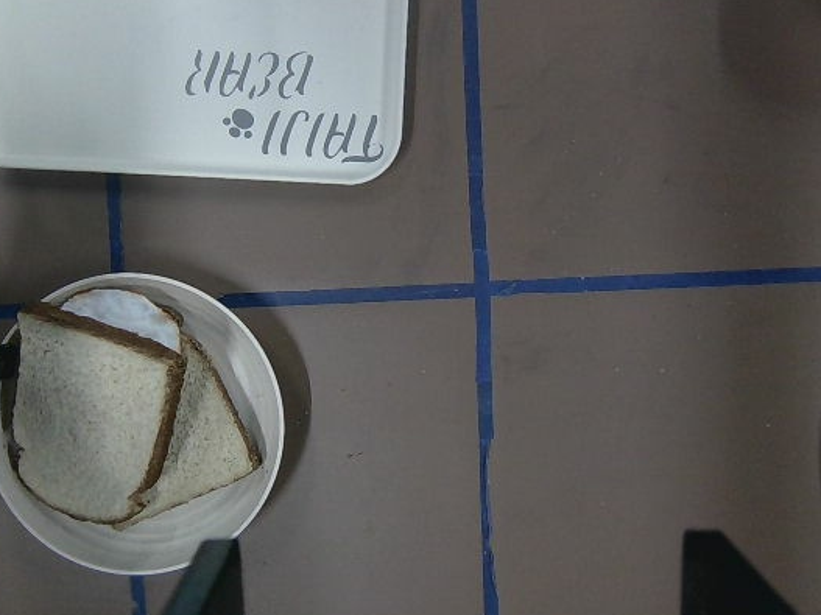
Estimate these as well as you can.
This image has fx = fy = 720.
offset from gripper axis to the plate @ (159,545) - 17.7 cm to the left, 15.0 cm down
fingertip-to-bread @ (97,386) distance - 35.8 cm
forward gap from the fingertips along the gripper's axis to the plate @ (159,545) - 31.2 cm
